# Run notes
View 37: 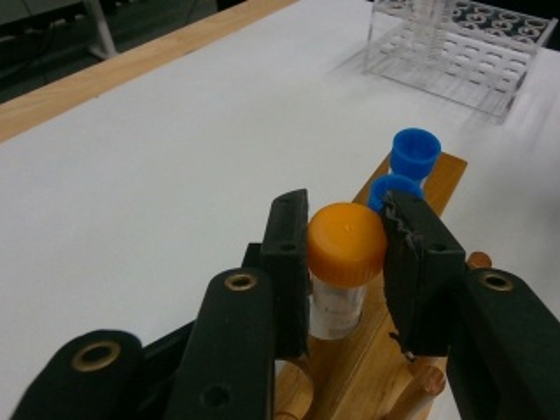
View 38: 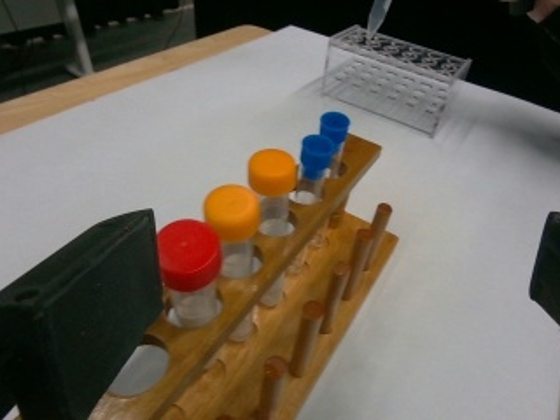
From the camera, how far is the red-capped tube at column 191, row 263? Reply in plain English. Seen from the camera, the red-capped tube at column 191, row 263 lies at a depth of 5 inches.
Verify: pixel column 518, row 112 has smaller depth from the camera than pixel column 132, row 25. yes
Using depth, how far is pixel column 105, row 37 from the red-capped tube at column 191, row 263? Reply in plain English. Pixel column 105, row 37 and the red-capped tube at column 191, row 263 sit about 98 inches from each other.
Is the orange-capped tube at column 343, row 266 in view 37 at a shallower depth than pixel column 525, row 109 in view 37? yes
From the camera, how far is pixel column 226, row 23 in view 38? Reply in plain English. From where the picture was taken, pixel column 226, row 23 in view 38 is about 61 inches away.
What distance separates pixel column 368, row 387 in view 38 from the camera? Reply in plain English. Looking through the camera, pixel column 368, row 387 in view 38 is about 9 inches away.
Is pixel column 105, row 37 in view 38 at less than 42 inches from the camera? no
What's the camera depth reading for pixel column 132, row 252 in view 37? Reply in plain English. The photo places pixel column 132, row 252 in view 37 at a depth of 10 inches.
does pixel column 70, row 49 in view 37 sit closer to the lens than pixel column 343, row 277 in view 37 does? no
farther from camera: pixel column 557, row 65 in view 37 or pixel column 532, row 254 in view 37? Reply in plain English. Of pixel column 557, row 65 in view 37 and pixel column 532, row 254 in view 37, the one with the larger depth is pixel column 557, row 65 in view 37.
